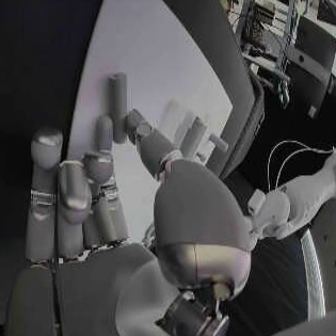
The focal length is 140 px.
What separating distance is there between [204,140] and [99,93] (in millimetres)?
239

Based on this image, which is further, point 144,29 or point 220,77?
point 220,77

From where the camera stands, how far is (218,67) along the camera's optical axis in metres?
0.226

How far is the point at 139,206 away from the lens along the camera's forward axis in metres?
0.247

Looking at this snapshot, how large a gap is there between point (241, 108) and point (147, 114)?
456 mm

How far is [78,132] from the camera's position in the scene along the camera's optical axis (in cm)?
10.4

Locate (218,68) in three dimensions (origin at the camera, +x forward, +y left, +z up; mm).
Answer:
(227, -94, 135)

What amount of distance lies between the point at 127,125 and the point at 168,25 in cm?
9.3

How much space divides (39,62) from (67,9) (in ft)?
0.115

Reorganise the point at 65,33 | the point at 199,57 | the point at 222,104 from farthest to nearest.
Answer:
1. the point at 222,104
2. the point at 199,57
3. the point at 65,33

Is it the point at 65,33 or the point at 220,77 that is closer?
the point at 65,33

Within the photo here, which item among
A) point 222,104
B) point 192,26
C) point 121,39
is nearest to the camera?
point 121,39

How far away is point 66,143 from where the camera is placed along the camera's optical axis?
10.2 centimetres

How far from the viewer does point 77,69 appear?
0.082m

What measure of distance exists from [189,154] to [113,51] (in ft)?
0.487

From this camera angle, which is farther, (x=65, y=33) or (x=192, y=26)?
(x=192, y=26)

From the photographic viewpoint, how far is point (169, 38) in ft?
0.414

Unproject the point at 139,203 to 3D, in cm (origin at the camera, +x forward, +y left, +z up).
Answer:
(24.1, 4.8, -4.9)

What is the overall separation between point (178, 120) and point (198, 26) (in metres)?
0.103

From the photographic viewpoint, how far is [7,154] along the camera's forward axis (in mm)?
63

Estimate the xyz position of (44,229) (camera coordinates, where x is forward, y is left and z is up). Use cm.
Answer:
(6.3, 7.4, -3.3)

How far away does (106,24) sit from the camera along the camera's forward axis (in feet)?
0.252

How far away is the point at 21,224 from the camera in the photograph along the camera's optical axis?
0.095 m
